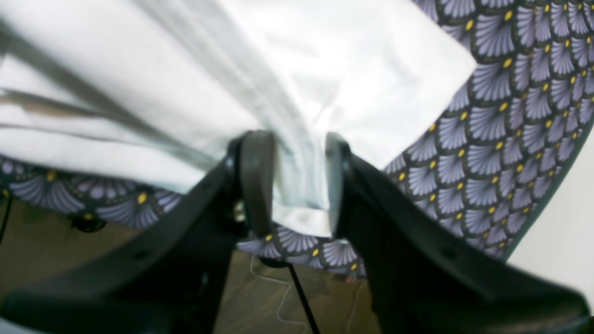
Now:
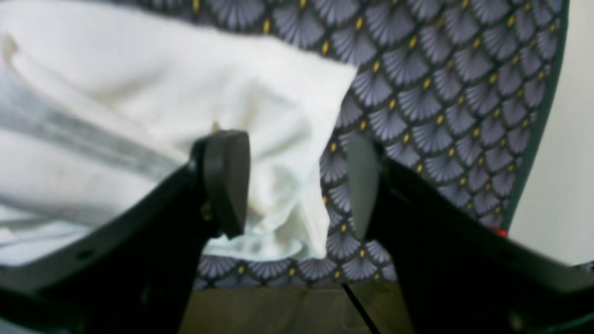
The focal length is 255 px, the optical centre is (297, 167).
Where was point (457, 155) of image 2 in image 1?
[498, 184]
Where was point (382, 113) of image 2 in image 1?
[452, 122]
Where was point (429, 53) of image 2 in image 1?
[512, 79]
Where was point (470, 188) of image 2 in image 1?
[493, 218]
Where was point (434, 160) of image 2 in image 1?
[476, 182]
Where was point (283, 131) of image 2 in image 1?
[390, 104]
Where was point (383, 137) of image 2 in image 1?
[444, 146]
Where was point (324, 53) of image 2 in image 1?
hidden
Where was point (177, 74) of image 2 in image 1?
[310, 2]
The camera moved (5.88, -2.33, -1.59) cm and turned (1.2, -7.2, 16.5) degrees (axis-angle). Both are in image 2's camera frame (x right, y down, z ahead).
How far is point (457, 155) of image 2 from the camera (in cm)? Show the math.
Same point in image 1: (498, 184)
Lens distortion: small
With the camera's turn undone = (498, 184) rotated by (-1.2, 7.2, -16.5) degrees = (552, 122)
Parallax in x = 552 - 457 = 95 px
Pixels from centre = 552 - 297 = 255 px
Depth = (focal length × move right - pixels from centre × move ahead) / parallax = (255 × 5.88 - 255 × (-1.59)) / 95 = (1499.4 - (-405.45)) / 95 = 1904.85 / 95 = 20.1 cm
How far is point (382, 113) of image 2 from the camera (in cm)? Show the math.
Same point in image 1: (452, 122)
Lens distortion: small
With the camera's turn undone = (452, 122) rotated by (-1.2, 7.2, -16.5) degrees = (477, 73)
Parallax in x = 477 - 382 = 95 px
Pixels from centre = 477 - 297 = 180 px
Depth = (focal length × move right - pixels from centre × move ahead) / parallax = (255 × 5.88 - 180 × (-1.59)) / 95 = (1499.4 - (-286.2)) / 95 = 1785.6 / 95 = 18.8 cm
